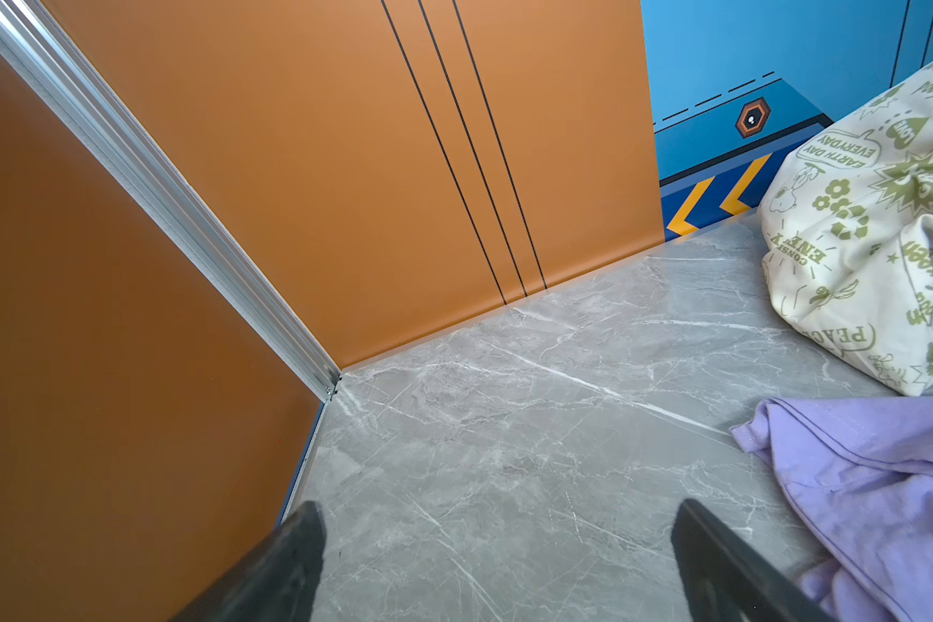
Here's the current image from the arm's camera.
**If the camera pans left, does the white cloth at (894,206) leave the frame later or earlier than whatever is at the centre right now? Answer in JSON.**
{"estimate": "earlier"}

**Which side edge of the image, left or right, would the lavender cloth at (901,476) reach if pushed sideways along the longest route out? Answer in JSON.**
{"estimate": "left"}

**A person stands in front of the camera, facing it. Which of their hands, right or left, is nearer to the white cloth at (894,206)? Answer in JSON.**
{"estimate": "left"}

